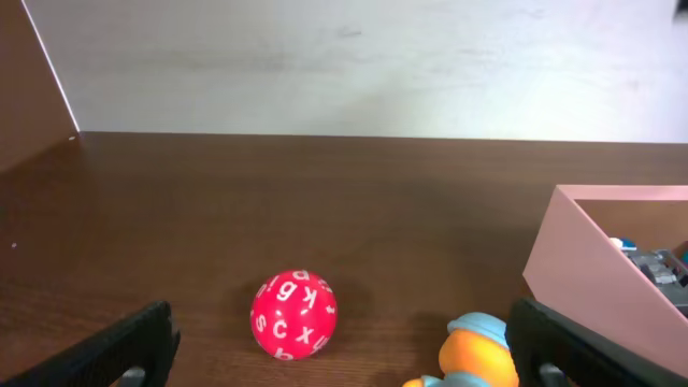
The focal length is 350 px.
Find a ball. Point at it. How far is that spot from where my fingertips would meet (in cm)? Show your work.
Where the fingertips would meet: pixel (341, 318), depth ≈ 9.5 cm
Ball: pixel (295, 304), depth ≈ 23.0 cm
Ahead = object depth - fingertip depth = 23.0 - 9.5 = 13.5 cm
Right of the fingertips ≈ -3.2 cm
Down from the fingertips ≈ 3.9 cm
Straight-line distance = √(ahead² + right² + down²) = √(13.5² + (-3.2)² + 3.9²) = 14.4 cm
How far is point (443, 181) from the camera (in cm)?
48.3
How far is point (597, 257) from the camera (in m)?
0.232
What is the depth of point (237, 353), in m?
0.265
